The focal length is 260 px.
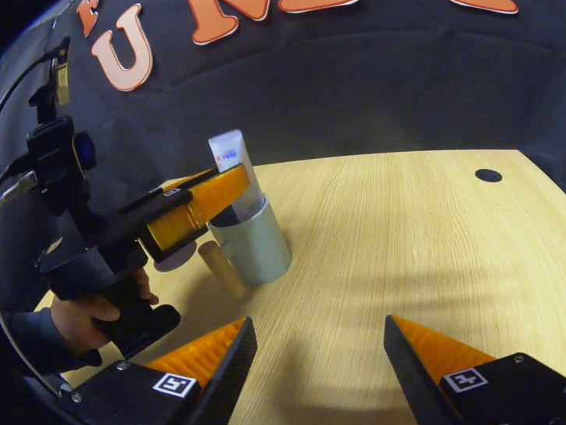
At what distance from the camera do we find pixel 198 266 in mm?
398

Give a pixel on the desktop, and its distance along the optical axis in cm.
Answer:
(437,256), 26.5 cm

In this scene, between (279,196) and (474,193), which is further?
(279,196)

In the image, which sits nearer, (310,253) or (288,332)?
(288,332)

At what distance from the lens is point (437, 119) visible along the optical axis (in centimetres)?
43.9

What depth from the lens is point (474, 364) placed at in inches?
2.65

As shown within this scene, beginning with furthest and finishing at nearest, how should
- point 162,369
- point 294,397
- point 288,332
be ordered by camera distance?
point 288,332
point 294,397
point 162,369

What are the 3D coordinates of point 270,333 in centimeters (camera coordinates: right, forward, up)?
(-1.7, 25.1, -15.3)

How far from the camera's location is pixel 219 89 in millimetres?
552

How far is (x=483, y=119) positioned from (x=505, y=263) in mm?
397

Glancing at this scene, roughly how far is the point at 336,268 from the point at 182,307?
0.231m

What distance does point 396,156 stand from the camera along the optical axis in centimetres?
51.6

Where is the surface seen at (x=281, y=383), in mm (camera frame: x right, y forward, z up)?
(-8, 194, -190)

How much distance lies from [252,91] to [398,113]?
13.56 inches

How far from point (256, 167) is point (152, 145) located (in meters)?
0.395

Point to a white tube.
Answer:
[227, 148]

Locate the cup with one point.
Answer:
(253,244)

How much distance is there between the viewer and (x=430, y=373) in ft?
0.238

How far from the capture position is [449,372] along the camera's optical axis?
0.068 meters

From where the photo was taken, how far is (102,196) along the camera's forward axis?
938mm
